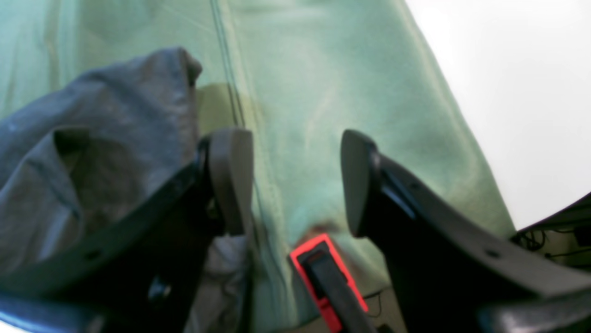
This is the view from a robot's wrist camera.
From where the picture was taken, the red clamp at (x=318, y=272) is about 5.6in away.
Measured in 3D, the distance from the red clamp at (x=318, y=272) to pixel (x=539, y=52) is 10.8in.
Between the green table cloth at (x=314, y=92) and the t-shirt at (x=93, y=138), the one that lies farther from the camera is the green table cloth.
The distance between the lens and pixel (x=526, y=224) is 7.4in.
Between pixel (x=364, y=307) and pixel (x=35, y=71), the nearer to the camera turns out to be pixel (x=364, y=307).
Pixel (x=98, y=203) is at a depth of 6.2in.
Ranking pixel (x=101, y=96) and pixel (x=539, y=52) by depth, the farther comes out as pixel (x=539, y=52).
